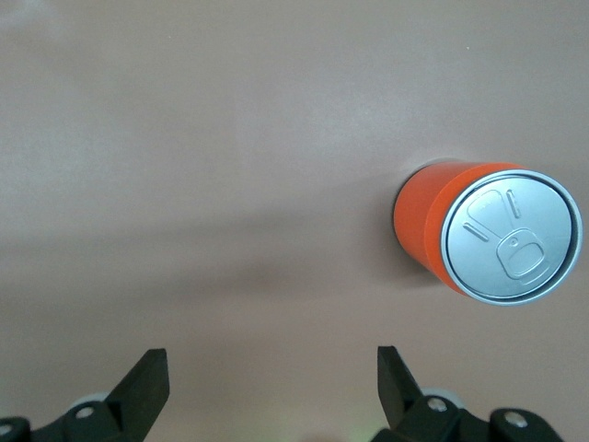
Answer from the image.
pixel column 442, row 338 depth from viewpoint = 0.665 metres
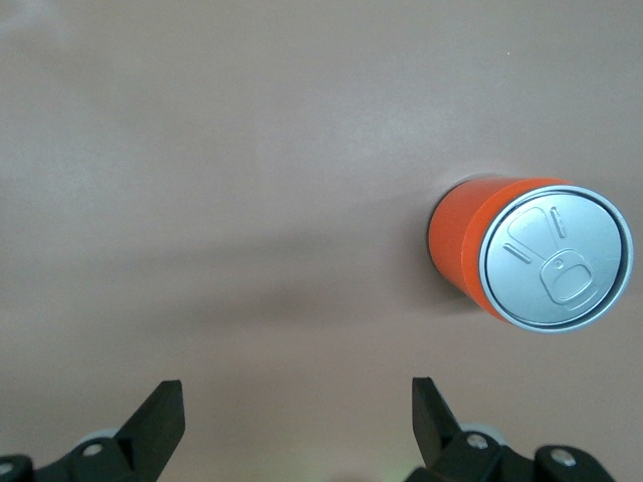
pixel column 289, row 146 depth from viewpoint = 0.610 metres
